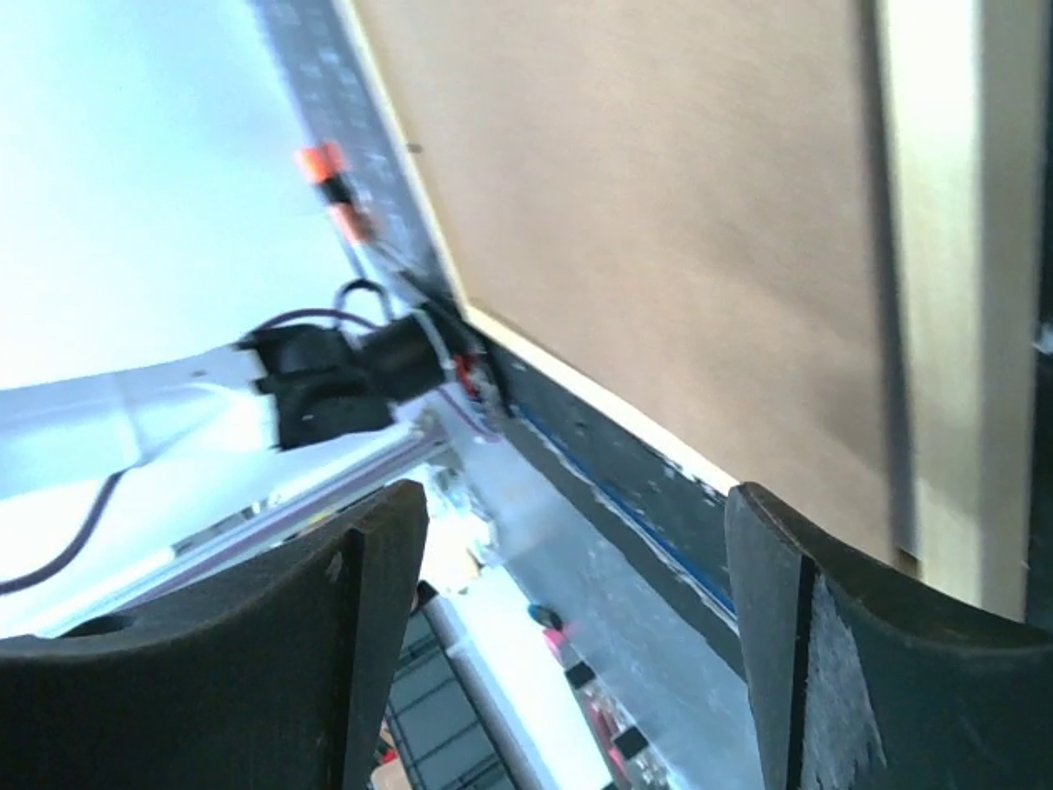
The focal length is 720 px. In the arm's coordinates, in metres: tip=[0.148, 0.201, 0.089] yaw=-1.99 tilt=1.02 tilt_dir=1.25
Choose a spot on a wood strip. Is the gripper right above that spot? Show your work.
Wood strip: pixel (963, 49)
Spot straight below the gripper: (833, 349)
Offset right in the picture ≈ 0.003 m
Offset up in the picture ≈ 0.076 m
Picture right, in the arm's axes = (cos(yaw), sin(yaw)) = (cos(-1.99), sin(-1.99)) = (-0.407, -0.913)
Picture up, in the arm's axes = (-sin(yaw), cos(yaw)) = (0.913, -0.407)
Move = offset right × picture right + offset up × picture up = 0.003 × (-0.407, -0.913) + 0.076 × (0.913, -0.407) = (0.068, -0.034) m
New position = tip + move = (0.148, 0.201) + (0.068, -0.034) = (0.216, 0.167) m
Length of the move = √(0.068² + (-0.034)²) = 0.076 m
Lined up (within 0.02 m)? 0.076 ≥ 0.02, so no
